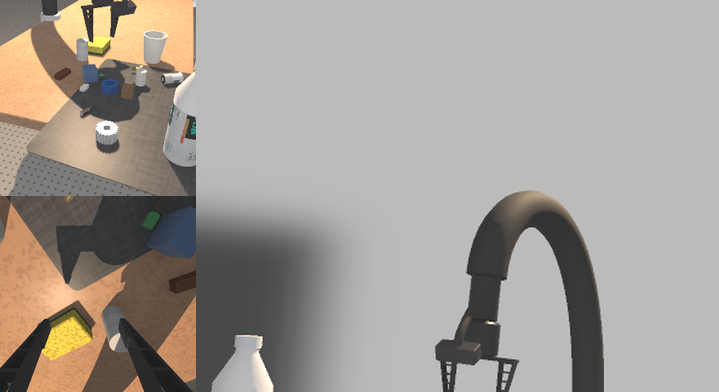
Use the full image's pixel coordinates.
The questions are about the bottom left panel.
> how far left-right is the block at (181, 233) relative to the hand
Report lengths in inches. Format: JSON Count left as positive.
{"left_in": -3.7}
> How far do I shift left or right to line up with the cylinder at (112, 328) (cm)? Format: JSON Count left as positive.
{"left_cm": -3.5}
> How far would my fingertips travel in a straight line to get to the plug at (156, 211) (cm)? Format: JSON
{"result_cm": 14.4}
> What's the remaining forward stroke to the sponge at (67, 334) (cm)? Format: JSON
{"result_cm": 3.2}
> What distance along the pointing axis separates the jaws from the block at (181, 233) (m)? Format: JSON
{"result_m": 0.032}
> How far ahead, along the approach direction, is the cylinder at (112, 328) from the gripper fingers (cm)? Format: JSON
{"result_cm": 1.6}
